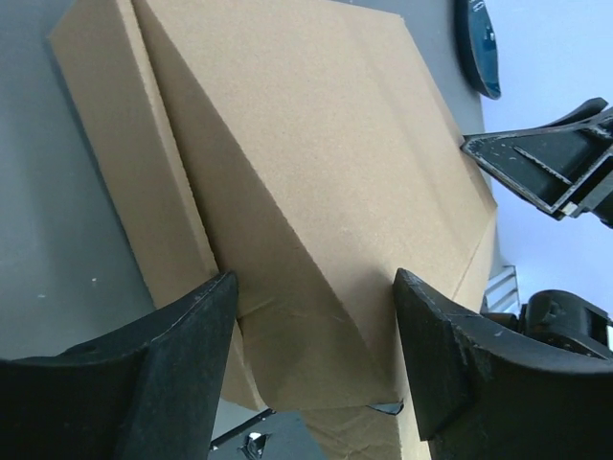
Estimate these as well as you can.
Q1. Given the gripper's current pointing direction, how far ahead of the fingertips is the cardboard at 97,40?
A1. ~5.7 cm

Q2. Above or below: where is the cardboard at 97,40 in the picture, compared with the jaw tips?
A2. above

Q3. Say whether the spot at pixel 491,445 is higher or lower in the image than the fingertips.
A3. lower

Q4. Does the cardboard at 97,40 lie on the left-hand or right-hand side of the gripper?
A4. left

